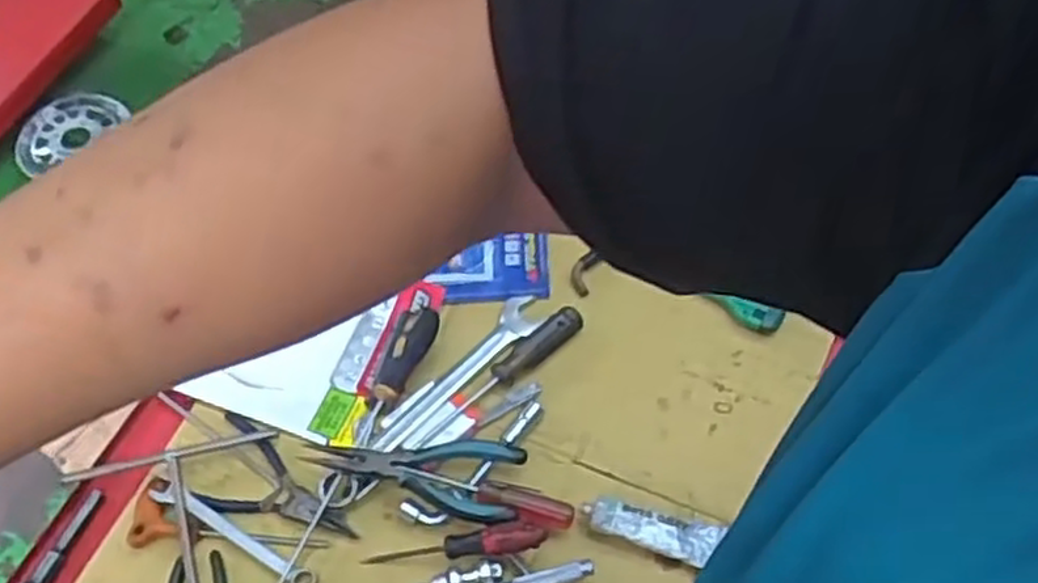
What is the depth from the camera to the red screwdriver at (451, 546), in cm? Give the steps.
Opposite edges: (366, 564), (547, 528)
Actual span parallel to the image plane ≈ 15.8 cm
Span in the image = √((547 − 366)² + (564 − 528)²) = 185 px
Focal length ≈ 910 px
Distance from the camera = focal length × actual span / span in the image = 910 × 15.8 / 185 = 77.7 cm
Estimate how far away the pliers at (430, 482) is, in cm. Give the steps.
Opposite edges: (315, 460), (525, 453)
Actual span parallel to the image plane ≈ 18.5 cm
Span in the image = √((525 − 315)² + (460 − 453)²) = 210 px
Distance from the camera = focal length × actual span / span in the image = 910 × 18.5 / 210 = 80.2 cm
